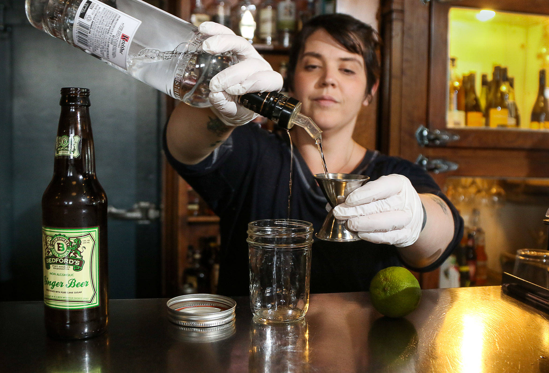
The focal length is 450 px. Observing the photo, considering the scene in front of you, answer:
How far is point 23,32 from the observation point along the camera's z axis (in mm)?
2658

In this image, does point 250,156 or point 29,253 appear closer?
point 250,156

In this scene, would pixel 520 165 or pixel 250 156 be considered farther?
pixel 520 165

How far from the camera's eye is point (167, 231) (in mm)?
2635

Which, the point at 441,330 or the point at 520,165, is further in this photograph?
the point at 520,165

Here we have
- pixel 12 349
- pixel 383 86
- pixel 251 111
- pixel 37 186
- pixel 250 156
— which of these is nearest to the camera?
pixel 12 349

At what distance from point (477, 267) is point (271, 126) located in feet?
4.22

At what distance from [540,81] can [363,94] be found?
132 centimetres

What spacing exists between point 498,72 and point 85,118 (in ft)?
7.21

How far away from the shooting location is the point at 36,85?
105 inches

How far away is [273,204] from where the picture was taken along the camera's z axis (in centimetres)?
142

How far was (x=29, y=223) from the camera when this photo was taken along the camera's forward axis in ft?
9.09

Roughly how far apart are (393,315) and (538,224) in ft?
6.13

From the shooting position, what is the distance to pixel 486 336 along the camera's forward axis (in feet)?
2.53

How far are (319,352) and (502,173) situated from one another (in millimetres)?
1863

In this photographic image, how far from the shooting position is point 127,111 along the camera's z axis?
9.09 feet

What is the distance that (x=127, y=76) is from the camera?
2727 millimetres

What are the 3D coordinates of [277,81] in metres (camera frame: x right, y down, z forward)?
(0.01, -0.22, 0.93)

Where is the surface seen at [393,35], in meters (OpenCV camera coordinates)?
(0.56, -0.70, 2.11)

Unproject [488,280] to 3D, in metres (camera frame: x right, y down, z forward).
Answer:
(1.11, 0.48, 2.33)

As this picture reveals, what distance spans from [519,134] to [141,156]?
2.13 meters

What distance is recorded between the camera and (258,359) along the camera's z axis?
0.66m

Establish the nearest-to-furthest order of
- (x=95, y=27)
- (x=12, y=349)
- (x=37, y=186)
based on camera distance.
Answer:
(x=12, y=349) < (x=95, y=27) < (x=37, y=186)
